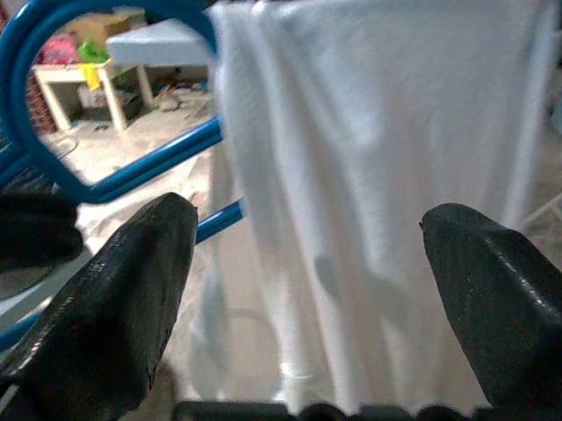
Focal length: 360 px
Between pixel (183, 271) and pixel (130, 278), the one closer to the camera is pixel (130, 278).
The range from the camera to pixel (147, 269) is 0.067 m.
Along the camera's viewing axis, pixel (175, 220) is 0.083 m out.
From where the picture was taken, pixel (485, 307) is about 0.074 m away.
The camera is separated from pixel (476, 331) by 0.078 m.
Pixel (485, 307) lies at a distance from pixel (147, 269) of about 0.069 m.
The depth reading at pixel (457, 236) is 0.083 m.
